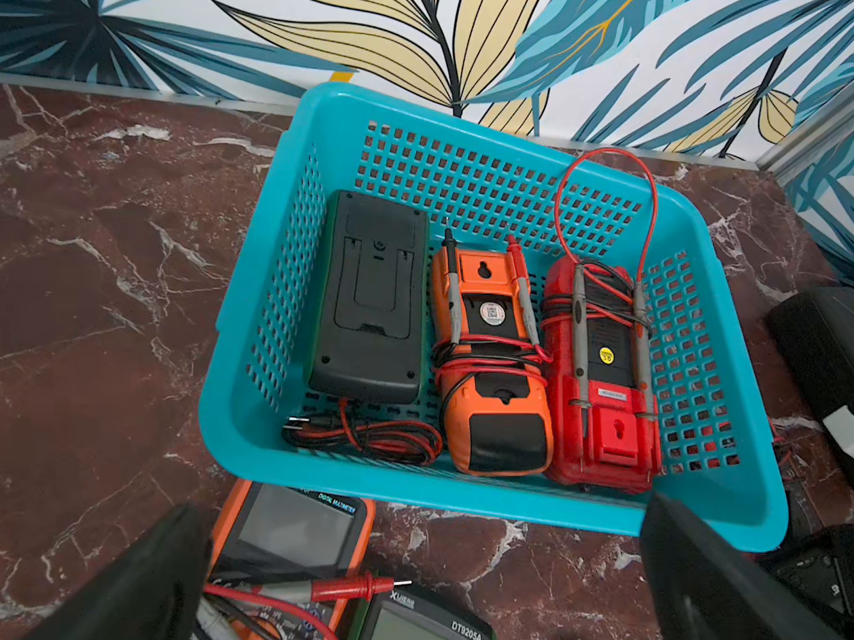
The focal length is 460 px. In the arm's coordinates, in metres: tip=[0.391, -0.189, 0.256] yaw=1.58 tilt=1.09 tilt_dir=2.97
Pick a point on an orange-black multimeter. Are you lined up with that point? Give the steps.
Orange-black multimeter: at (287, 532)
Spot straight below the gripper: (304, 562)
Error right in the picture ≈ -0.011 m
Error up in the picture ≈ 0.013 m
Picture right, in the arm's axes = (cos(yaw), sin(yaw)) = (cos(1.58), sin(1.58)) = (-0.009, 1.000)
Picture up, in the arm's axes = (-sin(yaw), cos(yaw)) = (-1.000, -0.009)
Move = error right · picture right + error up · picture up = -0.011 · (-0.009, 1.000) + 0.013 · (-1.000, -0.009) = (-0.013, -0.011) m
New position = tip + move = (0.391, -0.189) + (-0.013, -0.011) = (0.378, -0.200) m
Length of the move = √((-0.013)² + (-0.011)²) = 0.017 m
Lined up (within 0.02 m)? 0.017 < 0.02, so yes
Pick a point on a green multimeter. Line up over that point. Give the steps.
Green multimeter: at (410, 632)
Spot straight below the gripper: (304, 562)
Error right in the picture ≈ 0.067 m
Error up in the picture ≈ -0.032 m
Picture right, in the arm's axes = (cos(yaw), sin(yaw)) = (cos(1.58), sin(1.58)) = (-0.009, 1.000)
Picture up, in the arm's axes = (-sin(yaw), cos(yaw)) = (-1.000, -0.009)
Move = error right · picture right + error up · picture up = 0.067 · (-0.009, 1.000) + (-0.032) · (-1.000, -0.009) = (0.031, 0.067) m
New position = tip + move = (0.391, -0.189) + (0.031, 0.067) = (0.422, -0.122) m
Length of the move = √(0.031² + 0.067²) = 0.074 m
Already lined up (within 0.02 m)? 0.074 ≥ 0.02, so no
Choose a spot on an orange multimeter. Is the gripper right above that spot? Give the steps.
Orange multimeter: at (487, 352)
Spot straight below the gripper: (304, 562)
Error right in the picture ≈ 0.115 m
Error up in the picture ≈ 0.126 m
Picture right, in the arm's axes = (cos(yaw), sin(yaw)) = (cos(1.58), sin(1.58)) = (-0.009, 1.000)
Picture up, in the arm's axes = (-sin(yaw), cos(yaw)) = (-1.000, -0.009)
Move = error right · picture right + error up · picture up = 0.115 · (-0.009, 1.000) + 0.126 · (-1.000, -0.009) = (-0.127, 0.114) m
New position = tip + move = (0.391, -0.189) + (-0.127, 0.114) = (0.264, -0.075) m
Length of the move = √((-0.127)² + 0.114²) = 0.171 m
Lined up (within 0.02 m)? 0.171 ≥ 0.02, so no
